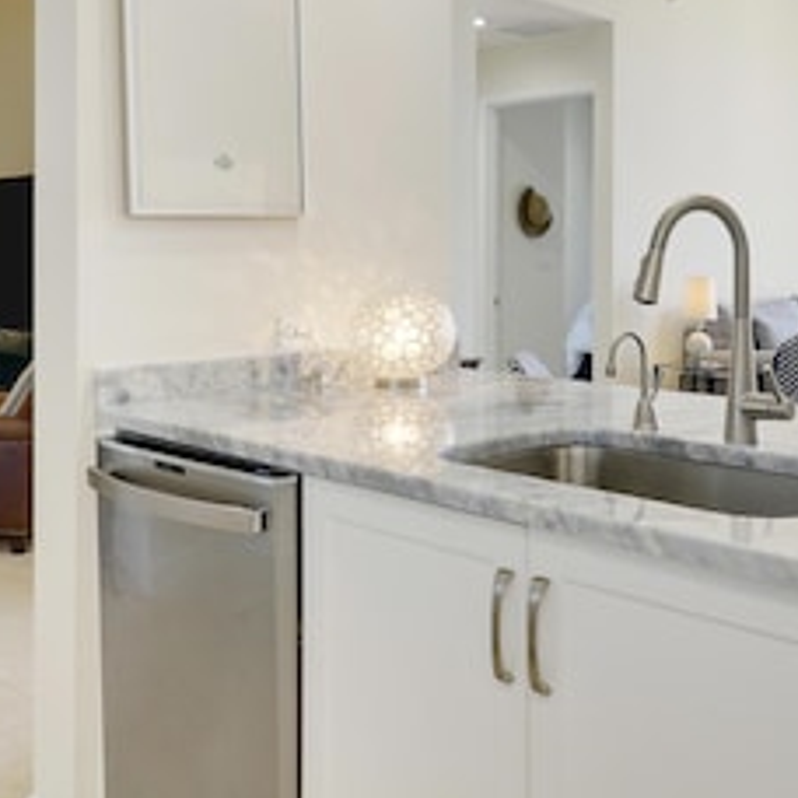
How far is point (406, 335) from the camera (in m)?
2.422
